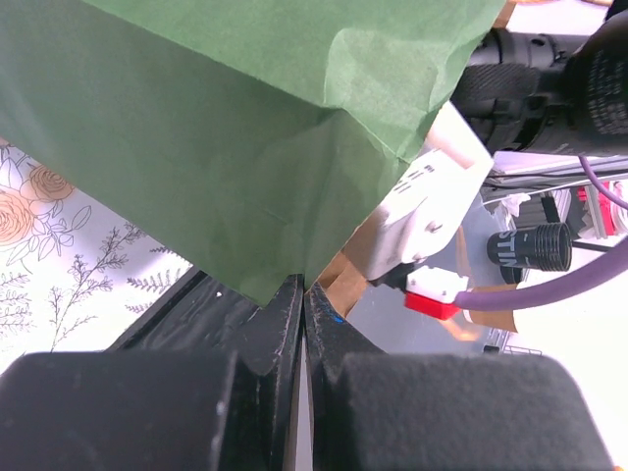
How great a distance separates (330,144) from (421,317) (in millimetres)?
516

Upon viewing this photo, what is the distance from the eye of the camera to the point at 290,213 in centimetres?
13.6

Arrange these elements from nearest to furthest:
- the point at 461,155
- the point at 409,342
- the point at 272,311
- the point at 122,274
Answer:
1. the point at 272,311
2. the point at 461,155
3. the point at 122,274
4. the point at 409,342

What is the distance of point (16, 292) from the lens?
0.247m

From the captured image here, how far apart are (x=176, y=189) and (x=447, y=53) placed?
11.3 cm

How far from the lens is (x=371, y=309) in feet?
1.638

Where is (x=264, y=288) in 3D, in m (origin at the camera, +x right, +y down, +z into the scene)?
(-0.017, 0.021, 0.160)

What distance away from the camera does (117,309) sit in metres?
0.288

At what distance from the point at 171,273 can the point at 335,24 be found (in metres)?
0.254

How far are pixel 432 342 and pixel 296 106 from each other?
557mm

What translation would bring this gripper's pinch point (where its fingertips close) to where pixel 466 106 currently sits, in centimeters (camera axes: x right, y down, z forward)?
(7.5, -7.9, 2.6)

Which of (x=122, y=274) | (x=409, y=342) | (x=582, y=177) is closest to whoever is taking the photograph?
(x=122, y=274)

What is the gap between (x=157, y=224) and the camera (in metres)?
0.181

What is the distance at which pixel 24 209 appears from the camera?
252mm

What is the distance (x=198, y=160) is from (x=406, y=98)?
0.255ft

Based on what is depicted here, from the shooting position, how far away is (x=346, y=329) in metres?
0.092

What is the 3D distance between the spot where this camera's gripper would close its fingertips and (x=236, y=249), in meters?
0.032

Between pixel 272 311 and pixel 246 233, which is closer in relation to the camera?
pixel 272 311

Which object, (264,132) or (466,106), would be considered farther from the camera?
(466,106)

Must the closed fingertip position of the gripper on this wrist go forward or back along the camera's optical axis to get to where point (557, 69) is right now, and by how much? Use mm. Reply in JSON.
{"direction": "forward", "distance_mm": 21}

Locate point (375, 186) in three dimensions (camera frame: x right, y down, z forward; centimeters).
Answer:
(2.0, -1.5, 11.1)

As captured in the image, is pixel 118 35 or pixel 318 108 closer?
pixel 318 108

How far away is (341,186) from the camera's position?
118mm

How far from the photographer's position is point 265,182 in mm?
134

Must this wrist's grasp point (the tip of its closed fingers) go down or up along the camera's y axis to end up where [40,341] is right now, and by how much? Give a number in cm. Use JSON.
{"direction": "down", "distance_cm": 5.1}

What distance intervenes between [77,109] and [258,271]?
10.8 centimetres

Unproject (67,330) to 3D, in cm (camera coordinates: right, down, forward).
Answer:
(-16.6, 6.3, 26.5)
